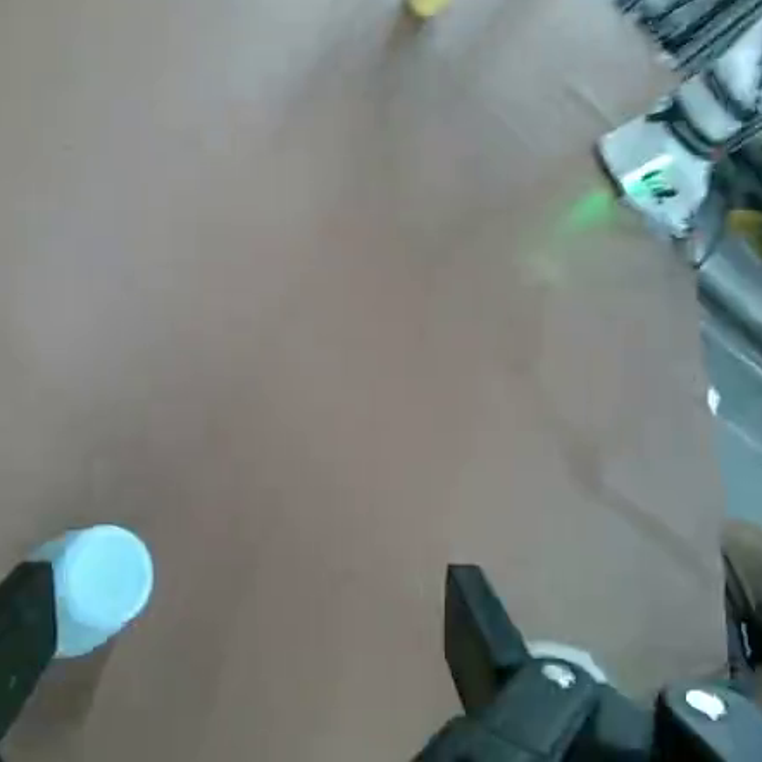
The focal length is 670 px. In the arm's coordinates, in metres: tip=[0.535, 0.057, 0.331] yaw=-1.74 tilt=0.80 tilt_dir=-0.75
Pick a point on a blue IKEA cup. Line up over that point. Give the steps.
Blue IKEA cup: pixel (87, 587)
Spot straight below the gripper: (21, 670)
Offset right in the picture ≈ 0.015 m
Offset up in the picture ≈ 0.038 m
Picture right, in the arm's axes = (cos(yaw), sin(yaw)) = (cos(-1.74), sin(-1.74)) = (-0.168, -0.986)
Picture up, in the arm's axes = (-sin(yaw), cos(yaw)) = (0.986, -0.168)
Move = offset right * picture right + offset up * picture up = 0.015 * (-0.168, -0.986) + 0.038 * (0.986, -0.168) = (0.035, -0.021) m
Target = tip + move = (0.535, 0.057) + (0.035, -0.021) = (0.570, 0.036) m
Distance to move = sqrt(0.035^2 + (-0.021)^2) = 0.041 m
Lined up before the move (within 0.02 m)? 0.041 >= 0.02, so no
